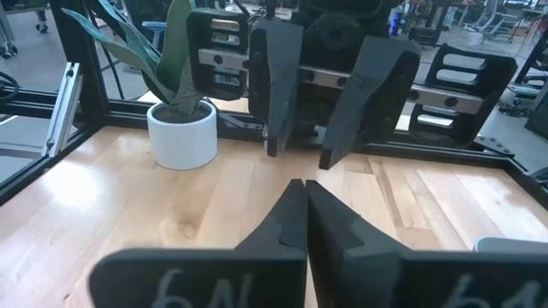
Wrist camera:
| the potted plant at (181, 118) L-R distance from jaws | left by 0.14 m |
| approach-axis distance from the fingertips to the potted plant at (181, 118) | 0.29 m |
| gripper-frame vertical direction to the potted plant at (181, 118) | down |
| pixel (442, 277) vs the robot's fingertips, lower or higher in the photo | lower |
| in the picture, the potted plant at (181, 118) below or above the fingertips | above |
